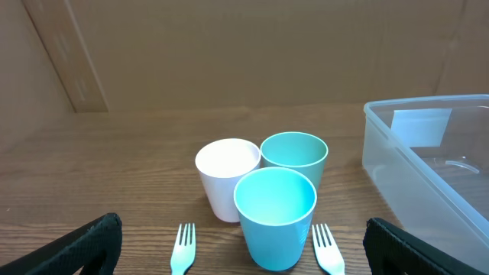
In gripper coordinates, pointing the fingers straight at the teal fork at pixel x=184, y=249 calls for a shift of 6.7 cm to the left and 15.9 cm down.
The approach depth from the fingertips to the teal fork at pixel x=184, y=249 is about 12.1 cm.
